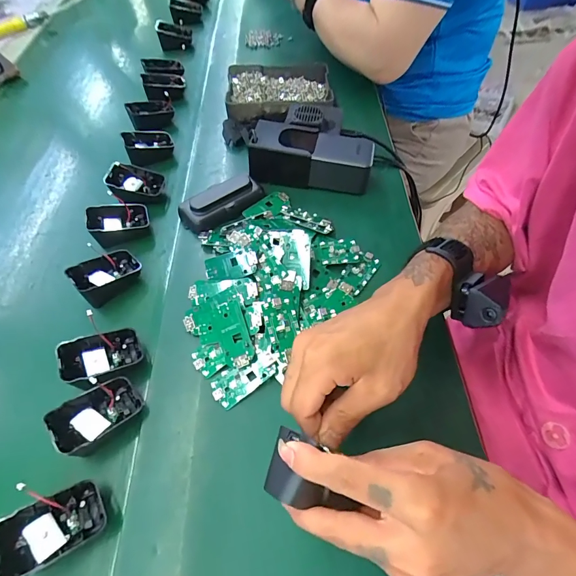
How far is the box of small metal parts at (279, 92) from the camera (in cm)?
56.9
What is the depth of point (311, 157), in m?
0.450
